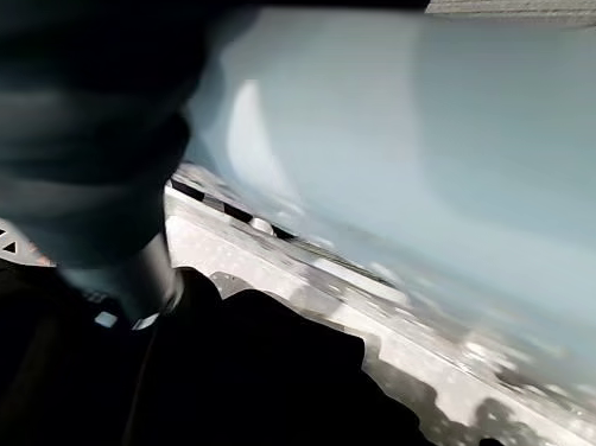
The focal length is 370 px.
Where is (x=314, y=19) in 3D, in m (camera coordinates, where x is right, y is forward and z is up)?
(0.003, 0.071, 0.038)

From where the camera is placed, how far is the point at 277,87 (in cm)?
7.4

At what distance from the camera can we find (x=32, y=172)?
1.94 inches

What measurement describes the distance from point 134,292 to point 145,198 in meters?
0.032

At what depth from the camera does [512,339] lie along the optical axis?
109 mm

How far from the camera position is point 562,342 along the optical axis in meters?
0.098

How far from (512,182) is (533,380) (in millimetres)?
79

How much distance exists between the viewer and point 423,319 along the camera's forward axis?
0.393 feet

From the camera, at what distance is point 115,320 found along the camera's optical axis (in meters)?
0.090

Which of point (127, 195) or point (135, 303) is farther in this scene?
point (135, 303)

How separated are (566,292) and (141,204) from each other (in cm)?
8.5

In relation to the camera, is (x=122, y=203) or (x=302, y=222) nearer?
(x=122, y=203)

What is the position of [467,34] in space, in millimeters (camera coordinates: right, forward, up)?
(25, 60, 28)

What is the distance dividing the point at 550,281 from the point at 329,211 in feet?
0.172

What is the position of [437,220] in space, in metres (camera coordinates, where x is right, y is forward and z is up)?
(0.034, 0.098, 0.001)

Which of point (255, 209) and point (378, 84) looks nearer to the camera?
point (378, 84)

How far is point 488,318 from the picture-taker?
112 millimetres

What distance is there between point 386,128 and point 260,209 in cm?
4.4

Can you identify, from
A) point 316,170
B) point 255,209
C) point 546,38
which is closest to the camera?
point 546,38

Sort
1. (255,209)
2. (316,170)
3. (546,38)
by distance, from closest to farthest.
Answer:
(546,38) < (316,170) < (255,209)

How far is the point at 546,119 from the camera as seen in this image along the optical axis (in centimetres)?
5.8

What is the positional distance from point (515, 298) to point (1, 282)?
11.9cm

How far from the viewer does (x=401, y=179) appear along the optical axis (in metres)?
0.071
